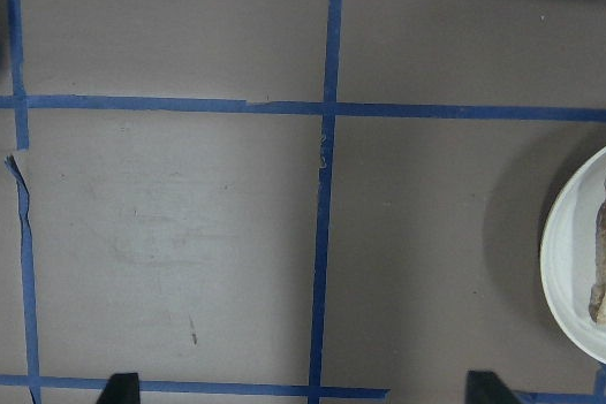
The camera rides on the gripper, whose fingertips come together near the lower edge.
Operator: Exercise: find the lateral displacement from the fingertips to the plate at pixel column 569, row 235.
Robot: Right: 23.5 cm
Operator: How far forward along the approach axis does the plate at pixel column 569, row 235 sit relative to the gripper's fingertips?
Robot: 26.1 cm
